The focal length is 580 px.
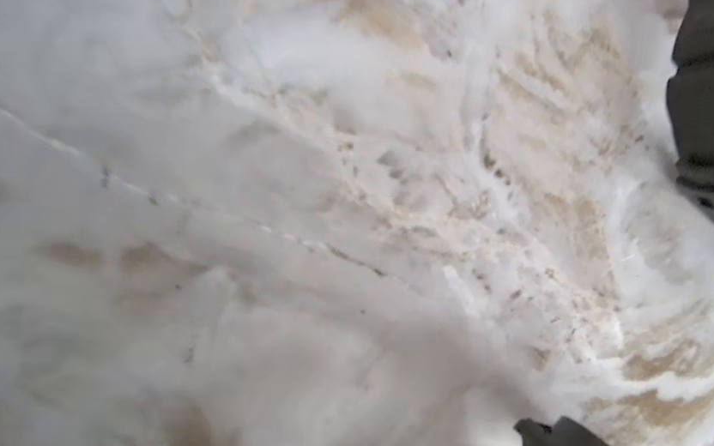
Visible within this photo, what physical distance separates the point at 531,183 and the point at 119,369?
9.3 centimetres

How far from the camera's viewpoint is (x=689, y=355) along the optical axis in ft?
0.42

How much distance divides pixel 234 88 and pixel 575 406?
9.9 centimetres

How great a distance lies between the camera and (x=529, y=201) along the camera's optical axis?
5.25 inches

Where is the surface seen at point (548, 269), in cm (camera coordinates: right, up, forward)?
(4.5, -1.0, 13.1)

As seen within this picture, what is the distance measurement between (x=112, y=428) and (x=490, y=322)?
7.6 cm

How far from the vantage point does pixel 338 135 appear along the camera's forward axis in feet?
0.44

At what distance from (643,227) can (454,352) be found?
5.7 cm

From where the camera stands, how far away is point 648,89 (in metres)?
0.14

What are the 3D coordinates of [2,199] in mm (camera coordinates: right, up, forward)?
(-62, 3, 127)

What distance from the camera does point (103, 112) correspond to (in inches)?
5.18

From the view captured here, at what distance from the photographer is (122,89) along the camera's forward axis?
0.436 ft

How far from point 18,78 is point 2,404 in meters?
0.06

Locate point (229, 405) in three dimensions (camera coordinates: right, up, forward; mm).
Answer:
(-24, -34, 122)

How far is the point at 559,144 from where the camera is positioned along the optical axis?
0.14 m

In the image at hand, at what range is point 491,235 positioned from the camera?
5.17 inches

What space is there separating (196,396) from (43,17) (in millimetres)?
74

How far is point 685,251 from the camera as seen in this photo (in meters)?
0.13
